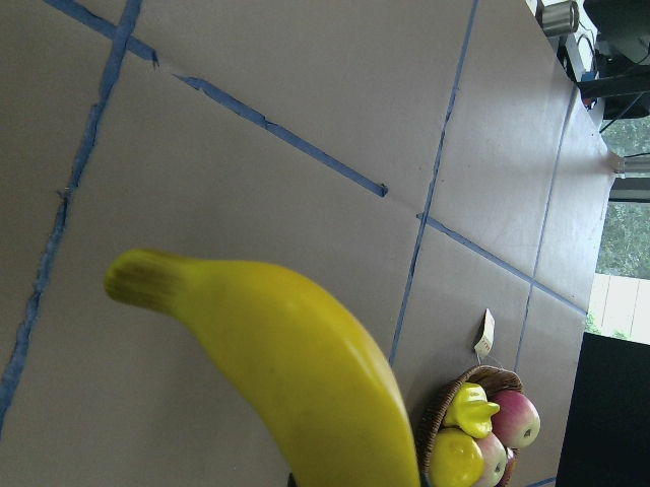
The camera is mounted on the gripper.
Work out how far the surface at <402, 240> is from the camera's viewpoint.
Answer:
56.3 centimetres
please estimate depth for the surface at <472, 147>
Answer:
66.3 centimetres
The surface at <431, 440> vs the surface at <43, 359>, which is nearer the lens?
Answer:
the surface at <43, 359>
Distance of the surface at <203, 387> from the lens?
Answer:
38.1 centimetres
